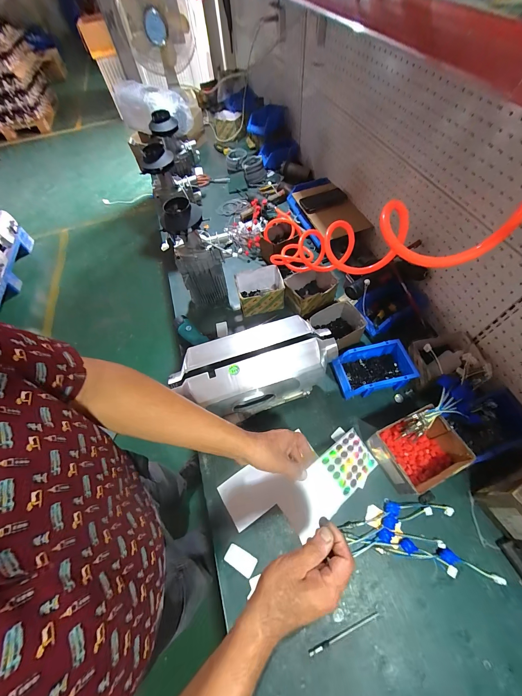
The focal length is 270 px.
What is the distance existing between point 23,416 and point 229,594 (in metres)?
0.56

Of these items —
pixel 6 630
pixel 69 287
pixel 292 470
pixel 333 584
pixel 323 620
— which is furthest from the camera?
pixel 69 287

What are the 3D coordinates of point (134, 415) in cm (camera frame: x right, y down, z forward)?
(-17.2, 9.2, 36.0)

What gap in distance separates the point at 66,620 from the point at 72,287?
232.7 centimetres

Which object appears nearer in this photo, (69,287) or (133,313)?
(133,313)

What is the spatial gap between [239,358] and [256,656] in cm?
42.3

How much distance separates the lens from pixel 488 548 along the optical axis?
53.4 centimetres

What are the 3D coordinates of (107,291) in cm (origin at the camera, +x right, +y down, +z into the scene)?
(-112.6, -41.3, 194.9)

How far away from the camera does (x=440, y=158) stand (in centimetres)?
63.7

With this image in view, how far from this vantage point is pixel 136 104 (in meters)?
1.08

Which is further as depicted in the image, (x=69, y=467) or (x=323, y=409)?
(x=323, y=409)

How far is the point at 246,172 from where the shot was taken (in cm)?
128.5

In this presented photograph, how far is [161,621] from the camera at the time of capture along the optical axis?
426 millimetres

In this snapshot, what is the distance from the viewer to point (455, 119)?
580 millimetres

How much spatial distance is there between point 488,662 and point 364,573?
0.23 meters

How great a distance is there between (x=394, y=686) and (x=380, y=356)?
0.65 m

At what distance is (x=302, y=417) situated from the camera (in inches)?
27.88

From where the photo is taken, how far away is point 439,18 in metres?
0.25

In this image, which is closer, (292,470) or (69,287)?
(292,470)

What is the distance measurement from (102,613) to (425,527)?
61.5 cm

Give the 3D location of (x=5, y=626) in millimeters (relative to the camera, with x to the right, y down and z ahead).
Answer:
(-142, 155, 148)

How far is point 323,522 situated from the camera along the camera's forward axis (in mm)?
362

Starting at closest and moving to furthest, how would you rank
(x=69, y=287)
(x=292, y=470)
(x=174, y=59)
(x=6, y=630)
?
(x=6, y=630) → (x=292, y=470) → (x=174, y=59) → (x=69, y=287)
